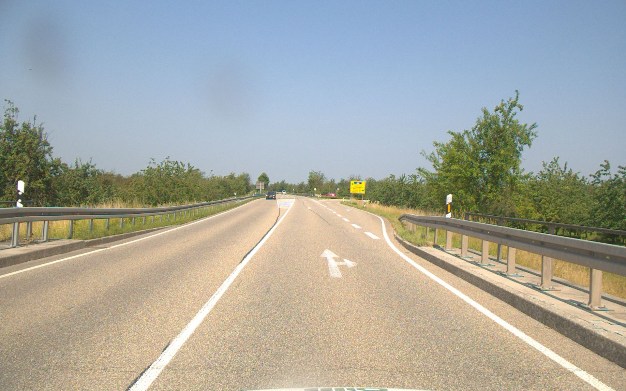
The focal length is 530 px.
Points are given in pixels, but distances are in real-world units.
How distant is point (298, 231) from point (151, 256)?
8255 millimetres

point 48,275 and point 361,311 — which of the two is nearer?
point 361,311

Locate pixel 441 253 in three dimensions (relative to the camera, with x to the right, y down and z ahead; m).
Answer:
(2.80, 1.31, 11.99)

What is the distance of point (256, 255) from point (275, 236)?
5.27 m

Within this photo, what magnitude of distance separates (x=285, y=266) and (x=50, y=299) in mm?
4548

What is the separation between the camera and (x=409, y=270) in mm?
10370

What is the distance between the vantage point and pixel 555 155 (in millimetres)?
46133

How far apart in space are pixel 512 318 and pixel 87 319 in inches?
200

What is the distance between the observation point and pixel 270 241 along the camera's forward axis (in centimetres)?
1536

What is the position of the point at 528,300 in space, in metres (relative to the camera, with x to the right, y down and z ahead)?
(2.80, 1.38, 7.02)

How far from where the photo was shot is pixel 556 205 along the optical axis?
1727 inches

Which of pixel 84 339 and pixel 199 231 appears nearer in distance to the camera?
pixel 84 339

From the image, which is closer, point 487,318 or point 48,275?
point 487,318

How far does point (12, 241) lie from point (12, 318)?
272 inches

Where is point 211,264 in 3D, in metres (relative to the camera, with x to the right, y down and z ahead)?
(-2.14, 1.38, 10.56)

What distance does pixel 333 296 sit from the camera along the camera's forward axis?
762 centimetres

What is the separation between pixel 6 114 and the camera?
28445mm

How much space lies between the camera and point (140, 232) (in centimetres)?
1808

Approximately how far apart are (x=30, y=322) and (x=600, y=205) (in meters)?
40.3

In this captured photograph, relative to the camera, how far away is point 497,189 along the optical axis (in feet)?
77.9

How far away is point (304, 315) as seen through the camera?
654 centimetres

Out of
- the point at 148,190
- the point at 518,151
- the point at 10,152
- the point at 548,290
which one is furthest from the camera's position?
the point at 148,190

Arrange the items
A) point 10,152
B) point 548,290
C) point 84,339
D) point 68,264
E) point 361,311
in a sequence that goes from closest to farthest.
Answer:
point 84,339 → point 361,311 → point 548,290 → point 68,264 → point 10,152
